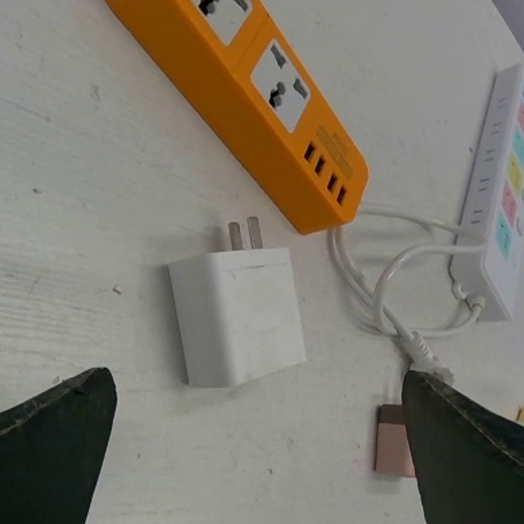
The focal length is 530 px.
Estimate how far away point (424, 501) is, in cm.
12.7
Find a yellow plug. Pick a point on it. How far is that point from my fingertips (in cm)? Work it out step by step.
Where the fingertips would meet: pixel (256, 382), depth ≈ 14.9 cm
Yellow plug: pixel (218, 45), depth ≈ 22.5 cm
Ahead = object depth - fingertip depth = 22.5 - 14.9 = 7.6 cm
Right of the fingertips ≈ -1.9 cm
Down from the fingertips ≈ -13.6 cm
Distance = √(ahead² + right² + down²) = √(7.6² + (-1.9)² + (-13.6)²) = 15.7 cm
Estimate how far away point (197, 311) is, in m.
0.219
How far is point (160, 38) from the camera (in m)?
0.225
